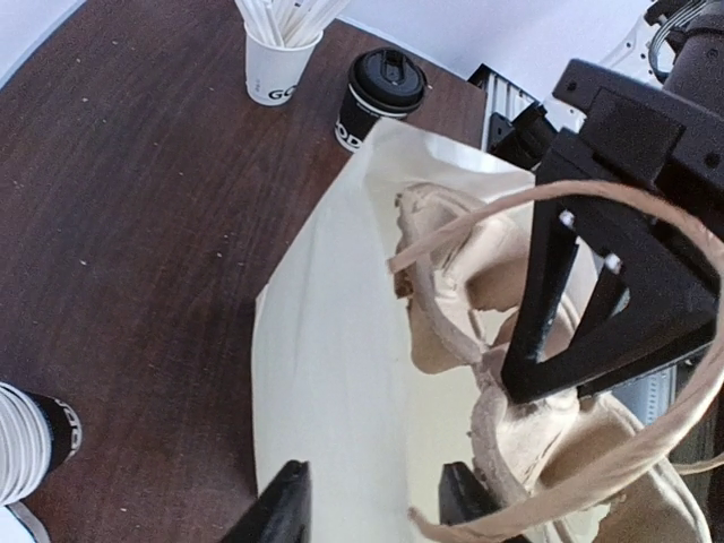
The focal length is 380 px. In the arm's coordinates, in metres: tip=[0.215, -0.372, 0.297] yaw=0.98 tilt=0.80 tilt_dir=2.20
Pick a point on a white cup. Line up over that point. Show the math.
White cup: at (275, 68)
Going straight down, the gripper lands at: (279, 423)
Offset right in the picture: about -0.049 m
Offset up in the picture: about 0.363 m
Picture right, in the arm's axes = (cos(yaw), sin(yaw)) = (cos(0.98), sin(0.98)) = (0.557, 0.830)
Picture up, in the arm's axes = (-sin(yaw), cos(yaw)) = (-0.830, 0.557)
Move = offset right * picture right + offset up * picture up = -0.049 * (0.557, 0.830) + 0.363 * (-0.830, 0.557) = (-0.329, 0.162) m
New position = tip + move = (0.215, -0.372) + (-0.329, 0.162) = (-0.114, -0.210) m
Length of the move = sqrt((-0.329)^2 + 0.162^2) = 0.367 m
Lined up already (within 0.02 m)? 0.367 >= 0.02, so no
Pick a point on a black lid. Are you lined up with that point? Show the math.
Black lid: at (388, 79)
Going straight down, the gripper lands at: (279, 423)
Offset right in the picture: about 0.069 m
Offset up in the picture: about 0.337 m
Picture right, in the arm's axes = (cos(yaw), sin(yaw)) = (cos(0.98), sin(0.98)) = (0.557, 0.830)
Picture up, in the arm's axes = (-sin(yaw), cos(yaw)) = (-0.830, 0.557)
Move = offset right * picture right + offset up * picture up = 0.069 * (0.557, 0.830) + 0.337 * (-0.830, 0.557) = (-0.241, 0.245) m
New position = tip + move = (0.215, -0.372) + (-0.241, 0.245) = (-0.026, -0.127) m
Length of the move = sqrt((-0.241)^2 + 0.245^2) = 0.344 m
Lined up (within 0.02 m)? 0.344 >= 0.02, so no
